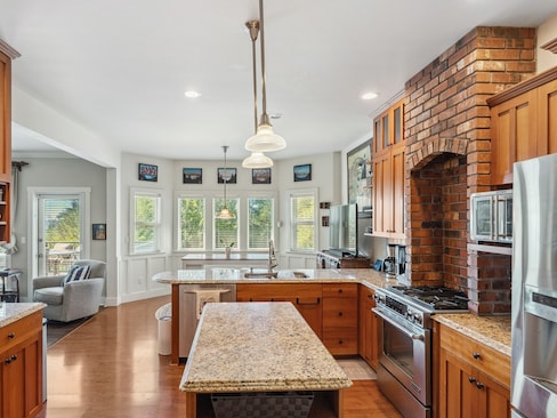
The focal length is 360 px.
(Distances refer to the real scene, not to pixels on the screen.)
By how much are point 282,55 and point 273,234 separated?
16.5 ft

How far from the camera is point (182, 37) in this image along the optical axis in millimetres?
2532

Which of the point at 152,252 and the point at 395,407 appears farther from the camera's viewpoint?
the point at 152,252

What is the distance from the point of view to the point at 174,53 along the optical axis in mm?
2762

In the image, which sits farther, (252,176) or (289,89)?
(252,176)

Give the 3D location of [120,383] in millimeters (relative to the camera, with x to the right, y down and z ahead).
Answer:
(-1476, 1620, 3161)

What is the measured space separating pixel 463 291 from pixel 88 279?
5.18 m

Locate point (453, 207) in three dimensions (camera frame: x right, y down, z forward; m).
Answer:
(1.45, -0.01, 3.17)

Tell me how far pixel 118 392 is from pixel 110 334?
1.82 m

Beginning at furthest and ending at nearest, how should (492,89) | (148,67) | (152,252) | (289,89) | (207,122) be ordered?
(152,252) > (207,122) > (289,89) > (148,67) > (492,89)

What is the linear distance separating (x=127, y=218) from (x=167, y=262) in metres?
1.26

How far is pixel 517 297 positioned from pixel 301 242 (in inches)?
221

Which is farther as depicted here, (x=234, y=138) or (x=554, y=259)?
(x=234, y=138)

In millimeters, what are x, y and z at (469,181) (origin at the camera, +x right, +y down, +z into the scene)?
(1263, -180, 2550)

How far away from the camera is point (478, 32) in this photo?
101 inches

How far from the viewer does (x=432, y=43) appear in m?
2.79

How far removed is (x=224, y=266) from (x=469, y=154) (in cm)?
463

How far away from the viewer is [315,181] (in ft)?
23.1

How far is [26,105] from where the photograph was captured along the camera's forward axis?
3466 mm

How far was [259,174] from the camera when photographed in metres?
7.62

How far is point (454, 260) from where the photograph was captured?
312 cm

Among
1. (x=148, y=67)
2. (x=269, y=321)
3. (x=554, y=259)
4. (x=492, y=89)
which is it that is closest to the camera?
(x=554, y=259)

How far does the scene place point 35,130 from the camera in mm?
3653
